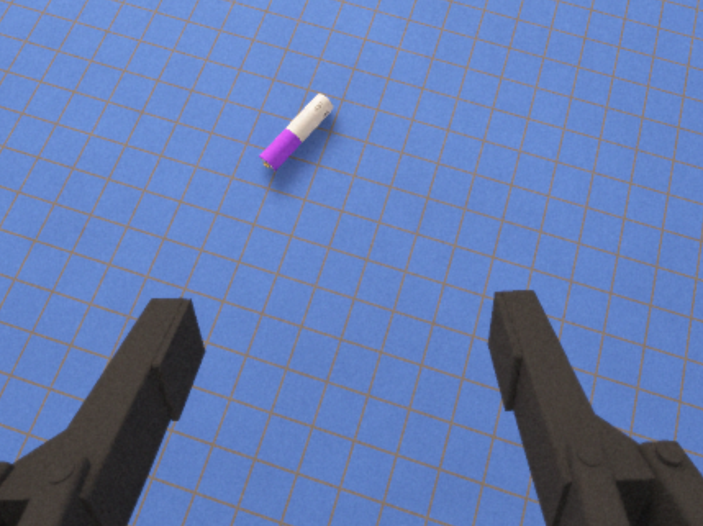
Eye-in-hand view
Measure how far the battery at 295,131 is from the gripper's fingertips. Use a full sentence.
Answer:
The distance from the fingertips to the battery at 295,131 is 12.7cm.
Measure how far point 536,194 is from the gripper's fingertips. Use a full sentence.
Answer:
The distance from the fingertips to point 536,194 is 14.1cm.
